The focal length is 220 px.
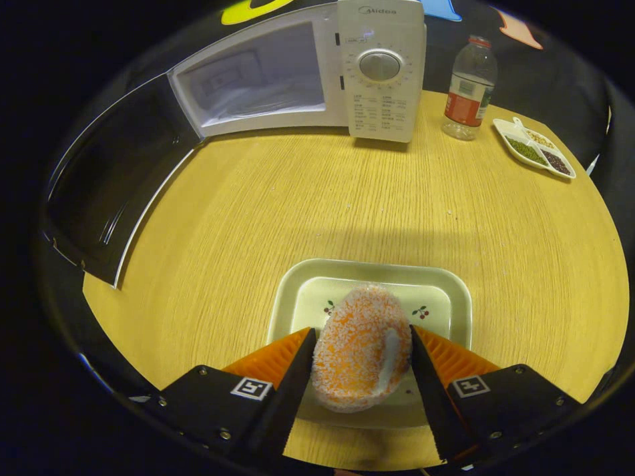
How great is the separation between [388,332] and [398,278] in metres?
0.058

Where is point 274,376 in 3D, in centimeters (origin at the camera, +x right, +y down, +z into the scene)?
(-2.5, 7.6, 8.4)

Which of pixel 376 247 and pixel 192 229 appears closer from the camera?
pixel 376 247

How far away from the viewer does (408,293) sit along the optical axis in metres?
0.147

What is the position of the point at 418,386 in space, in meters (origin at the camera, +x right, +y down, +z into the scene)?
(0.052, 0.097, 0.083)

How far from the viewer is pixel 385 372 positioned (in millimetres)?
93

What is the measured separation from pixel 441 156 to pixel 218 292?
0.309 metres

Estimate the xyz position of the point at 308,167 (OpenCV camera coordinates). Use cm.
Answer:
(-1.3, -9.7, 24.8)

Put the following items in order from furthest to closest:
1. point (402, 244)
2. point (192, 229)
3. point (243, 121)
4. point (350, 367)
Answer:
point (243, 121), point (192, 229), point (402, 244), point (350, 367)

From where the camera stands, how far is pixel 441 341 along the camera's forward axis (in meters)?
0.100

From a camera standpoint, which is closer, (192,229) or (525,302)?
(525,302)

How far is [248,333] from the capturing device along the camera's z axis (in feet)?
0.524

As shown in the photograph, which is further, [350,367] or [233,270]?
[233,270]

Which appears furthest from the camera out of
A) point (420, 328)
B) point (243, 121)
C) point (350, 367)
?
point (243, 121)

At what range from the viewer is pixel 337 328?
4.46 inches

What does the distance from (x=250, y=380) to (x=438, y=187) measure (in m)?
0.241

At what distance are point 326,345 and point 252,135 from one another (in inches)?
14.63

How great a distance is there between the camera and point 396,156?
23.2 centimetres

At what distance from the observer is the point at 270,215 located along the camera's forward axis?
218 mm

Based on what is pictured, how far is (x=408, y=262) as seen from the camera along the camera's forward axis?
0.161 meters

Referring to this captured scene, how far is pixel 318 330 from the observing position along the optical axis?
0.150 m

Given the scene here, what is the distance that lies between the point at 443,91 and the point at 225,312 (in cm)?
66.4

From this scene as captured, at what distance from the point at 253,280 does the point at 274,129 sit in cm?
28.9
